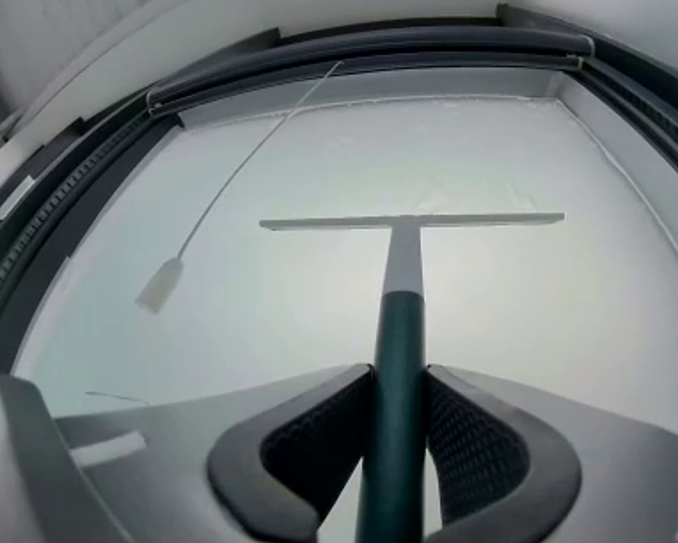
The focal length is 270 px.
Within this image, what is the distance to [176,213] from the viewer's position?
328mm

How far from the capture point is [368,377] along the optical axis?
4.16 inches

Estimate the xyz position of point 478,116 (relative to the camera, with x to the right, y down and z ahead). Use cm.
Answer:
(18.4, -21.6, 29.9)

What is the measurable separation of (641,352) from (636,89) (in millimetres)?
288

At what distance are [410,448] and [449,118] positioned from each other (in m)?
0.38

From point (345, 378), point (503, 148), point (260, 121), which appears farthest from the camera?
point (260, 121)

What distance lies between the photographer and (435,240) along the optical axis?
0.20 meters

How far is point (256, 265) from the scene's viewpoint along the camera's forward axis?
23.6 cm

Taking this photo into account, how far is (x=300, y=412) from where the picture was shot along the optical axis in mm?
77

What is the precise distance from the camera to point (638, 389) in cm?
9.4

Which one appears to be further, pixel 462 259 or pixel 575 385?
pixel 462 259

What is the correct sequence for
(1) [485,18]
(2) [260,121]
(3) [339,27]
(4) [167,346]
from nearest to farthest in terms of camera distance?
(4) [167,346]
(2) [260,121]
(1) [485,18]
(3) [339,27]

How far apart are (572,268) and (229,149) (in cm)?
46.8

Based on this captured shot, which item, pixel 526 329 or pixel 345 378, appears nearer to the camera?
pixel 345 378

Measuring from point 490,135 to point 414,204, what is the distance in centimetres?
16.1

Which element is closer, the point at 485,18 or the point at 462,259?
the point at 462,259

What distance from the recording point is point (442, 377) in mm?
93

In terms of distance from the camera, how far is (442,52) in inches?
11.10

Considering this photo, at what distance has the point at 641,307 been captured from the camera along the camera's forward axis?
0.379ft

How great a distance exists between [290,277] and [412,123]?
0.27 m

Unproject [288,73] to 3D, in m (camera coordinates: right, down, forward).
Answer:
(-0.092, -0.297, 0.357)

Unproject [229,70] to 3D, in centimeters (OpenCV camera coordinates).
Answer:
(-20.1, -32.6, 38.3)

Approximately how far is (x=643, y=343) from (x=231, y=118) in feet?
2.12
